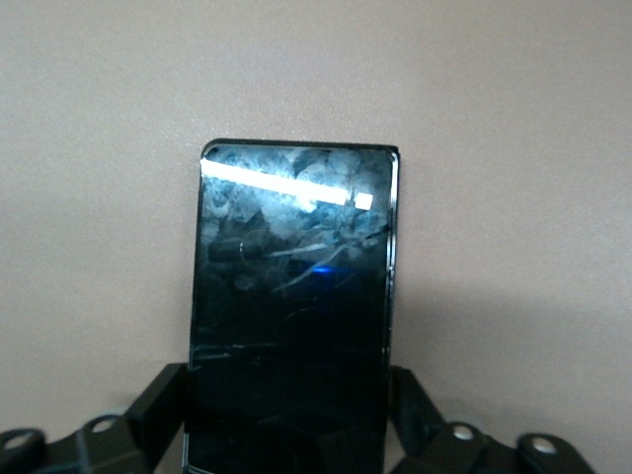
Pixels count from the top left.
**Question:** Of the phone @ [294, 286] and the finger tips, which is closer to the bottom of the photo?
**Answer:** The finger tips are closer to the bottom edge than the phone @ [294, 286].

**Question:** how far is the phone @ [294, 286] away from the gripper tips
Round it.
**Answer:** About 2 in straight-line.

